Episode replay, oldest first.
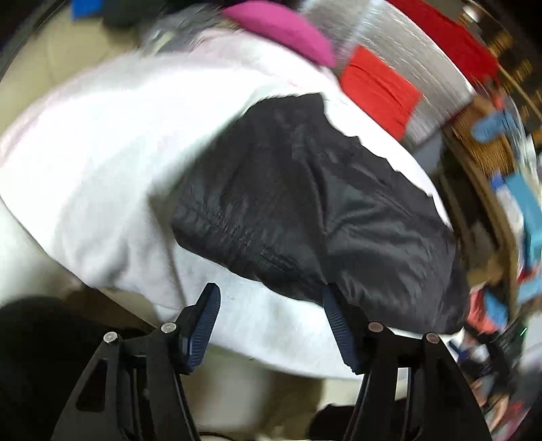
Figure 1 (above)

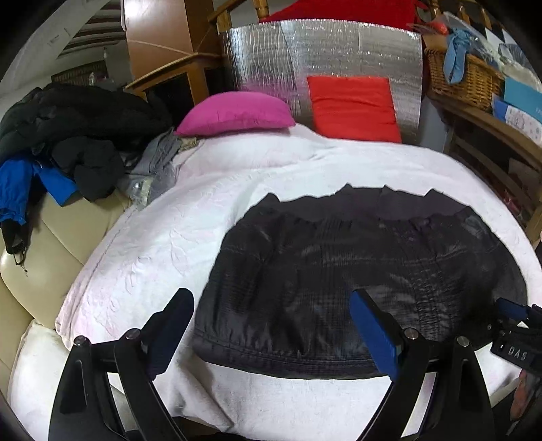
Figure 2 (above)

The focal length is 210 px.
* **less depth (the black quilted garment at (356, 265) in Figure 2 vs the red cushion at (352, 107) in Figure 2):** the black quilted garment
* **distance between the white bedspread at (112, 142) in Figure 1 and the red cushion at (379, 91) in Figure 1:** 1046 mm
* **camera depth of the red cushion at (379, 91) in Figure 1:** 714 mm
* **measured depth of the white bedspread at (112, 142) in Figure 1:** 193 mm
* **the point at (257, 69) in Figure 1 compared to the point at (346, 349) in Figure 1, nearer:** the point at (346, 349) in Figure 1
